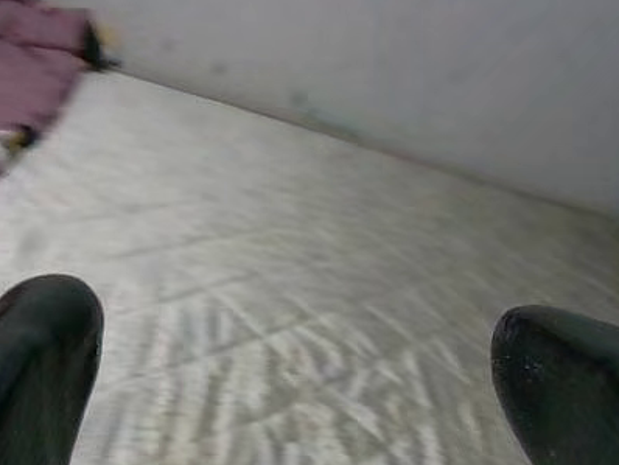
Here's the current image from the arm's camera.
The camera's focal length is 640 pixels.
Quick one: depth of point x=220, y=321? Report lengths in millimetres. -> 714 mm
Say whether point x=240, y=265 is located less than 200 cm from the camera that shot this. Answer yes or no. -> Yes
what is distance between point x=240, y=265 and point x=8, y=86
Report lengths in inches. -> 20.1 in
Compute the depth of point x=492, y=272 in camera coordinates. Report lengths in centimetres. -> 108.6 cm
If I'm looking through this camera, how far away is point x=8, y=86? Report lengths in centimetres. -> 100.2 cm
